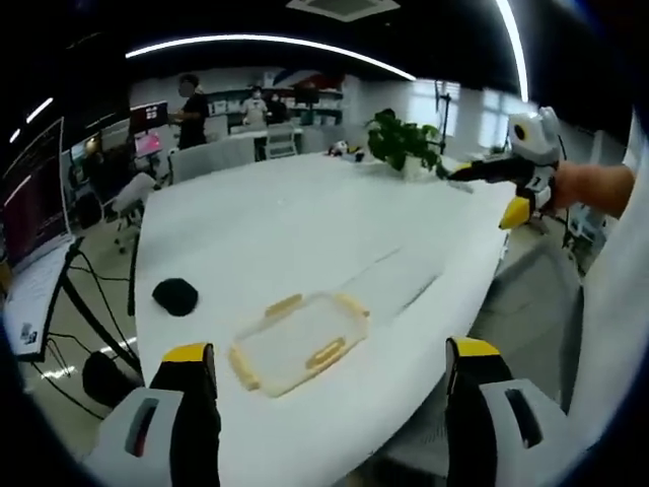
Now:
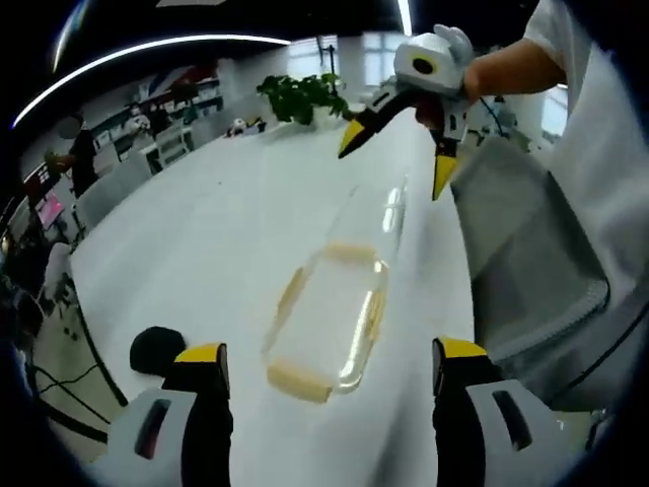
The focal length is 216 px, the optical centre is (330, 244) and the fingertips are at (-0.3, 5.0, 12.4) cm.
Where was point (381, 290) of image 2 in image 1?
[347, 344]
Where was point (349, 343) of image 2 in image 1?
[291, 367]
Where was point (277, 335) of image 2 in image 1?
[252, 334]
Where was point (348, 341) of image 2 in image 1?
[291, 365]
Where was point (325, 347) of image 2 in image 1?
[275, 359]
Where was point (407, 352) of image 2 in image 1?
[341, 394]
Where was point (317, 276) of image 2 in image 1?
[309, 310]
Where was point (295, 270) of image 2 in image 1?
[294, 294]
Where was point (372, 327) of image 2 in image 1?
[318, 364]
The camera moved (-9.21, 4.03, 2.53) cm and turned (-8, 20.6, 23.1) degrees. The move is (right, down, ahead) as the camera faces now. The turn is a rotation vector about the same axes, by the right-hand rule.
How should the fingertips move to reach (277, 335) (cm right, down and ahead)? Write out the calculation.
Same point in image 1: (252, 334)
Lens distortion: large, but it mostly cancels out here
Corrected for the turn = (252, 334) rotated by (8, -20.6, -23.1) degrees = (203, 356)
Disparity in x = 203 − 277 = -74 px
Pixels from centre = 203 − 330 = -127 px
Depth = (focal length × move right − pixels from centre × move ahead) / disparity = (216 × (-9.21) − (-127) × 2.53) / (-74) = (-1989.36 − (-321.31)) / (-74) = -1668.05 / (-74) = 22.5 cm
Right of the camera ≈ -6.0 cm
Down from the camera ≈ 10.4 cm
From the fingertips = (right, down, depth) − fingertips = (-6.0, 10.4, 22.5) − (-0.3, 5.0, 12.4) = (-5.7, 5.4, 10.1) cm
If I closed now, would that point be between the fingertips? no
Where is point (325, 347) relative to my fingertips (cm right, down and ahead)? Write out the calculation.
Same point in image 1: (275, 359)
Lens distortion: large, but it mostly cancels out here
Corrected for the turn = (275, 359) rotated by (8, -20.6, -23.1) degrees = (240, 363)
Disparity in x = 240 − 325 = -85 px
Pixels from centre = 240 − 330 = -90 px
Depth = (focal length × move right − pixels from centre × move ahead) / disparity = (216 × (-9.21) − (-90) × 2.53) / (-85) = (-1989.36 − (-227.7)) / (-85) = -1761.66 / (-85) = 20.7 cm
Right of the camera ≈ -0.5 cm
Down from the camera ≈ 10.8 cm
From the fingertips = (right, down, depth) − fingertips = (-0.5, 10.8, 20.7) − (-0.3, 5.0, 12.4) = (-0.2, 5.8, 8.3) cm
If I closed now, would that point be between the fingertips? no
